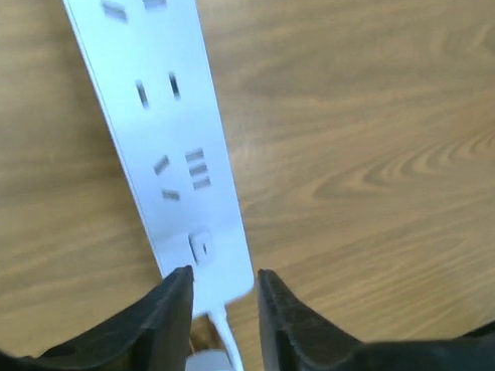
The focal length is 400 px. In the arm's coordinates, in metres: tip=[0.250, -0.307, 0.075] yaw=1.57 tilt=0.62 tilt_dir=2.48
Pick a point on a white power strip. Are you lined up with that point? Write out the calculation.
White power strip: pixel (138, 33)
Going straight down, the gripper lands at: (196, 239)
Gap right in the image: about -0.017 m
Gap up in the image: about 0.084 m
Image right, in the arm's axes = (cos(yaw), sin(yaw)) = (cos(1.57), sin(1.57)) = (0.001, 1.000)
Image up, in the arm's axes = (-sin(yaw), cos(yaw)) = (-1.000, 0.001)
Move = gap right * image right + gap up * image up = -0.017 * (0.001, 1.000) + 0.084 * (-1.000, 0.001) = (-0.084, -0.017) m
Target = tip + move = (0.250, -0.307) + (-0.084, -0.017) = (0.166, -0.324) m
Length of the move = sqrt((-0.084)^2 + (-0.017)^2) = 0.086 m
Lined up (within 0.02 m)? 0.086 >= 0.02, so no
